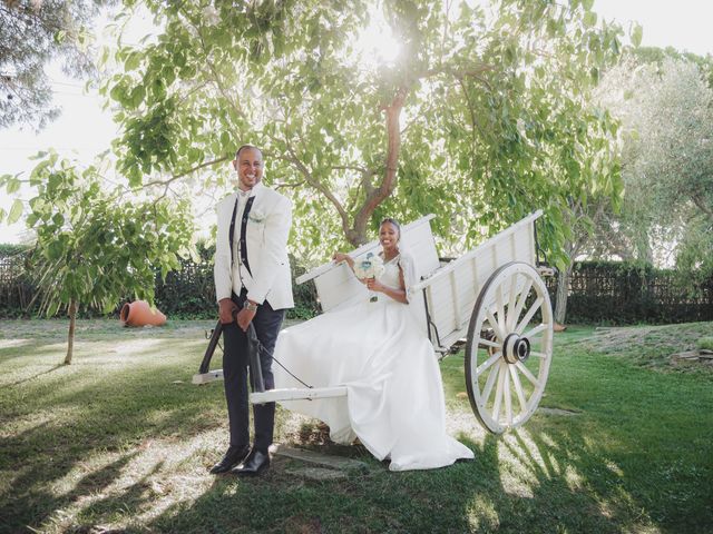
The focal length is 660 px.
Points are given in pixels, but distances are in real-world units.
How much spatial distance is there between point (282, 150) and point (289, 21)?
1.63 m

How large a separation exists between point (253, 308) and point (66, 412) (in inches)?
97.2

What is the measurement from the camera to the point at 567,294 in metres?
15.0

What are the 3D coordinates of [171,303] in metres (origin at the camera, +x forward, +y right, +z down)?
(14.38, -4.01, 0.78)

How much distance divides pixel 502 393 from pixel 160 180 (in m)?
3.38

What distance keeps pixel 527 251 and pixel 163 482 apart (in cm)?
295

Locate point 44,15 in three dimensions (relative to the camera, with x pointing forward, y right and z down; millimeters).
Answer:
(8055, -3786, -3057)

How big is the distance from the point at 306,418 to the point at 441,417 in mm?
1497

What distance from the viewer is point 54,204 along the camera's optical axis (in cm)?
482

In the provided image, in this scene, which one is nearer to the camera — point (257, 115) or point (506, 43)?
point (506, 43)

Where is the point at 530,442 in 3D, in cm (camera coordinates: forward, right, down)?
(450, 118, 119)

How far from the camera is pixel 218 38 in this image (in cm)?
402

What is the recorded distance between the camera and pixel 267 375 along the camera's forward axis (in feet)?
12.4

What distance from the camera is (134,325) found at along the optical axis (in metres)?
12.4

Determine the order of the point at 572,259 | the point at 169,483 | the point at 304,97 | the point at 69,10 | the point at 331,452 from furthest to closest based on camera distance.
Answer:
the point at 572,259
the point at 69,10
the point at 304,97
the point at 331,452
the point at 169,483

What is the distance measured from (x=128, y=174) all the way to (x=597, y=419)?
13.2 feet

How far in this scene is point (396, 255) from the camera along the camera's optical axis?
4707 mm

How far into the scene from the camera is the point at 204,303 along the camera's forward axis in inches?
571

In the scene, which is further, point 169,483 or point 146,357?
point 146,357

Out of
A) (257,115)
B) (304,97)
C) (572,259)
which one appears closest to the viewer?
(304,97)

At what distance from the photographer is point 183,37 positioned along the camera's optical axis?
4.41 m

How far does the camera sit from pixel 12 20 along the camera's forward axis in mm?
8047

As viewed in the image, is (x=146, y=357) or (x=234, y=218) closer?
(x=234, y=218)
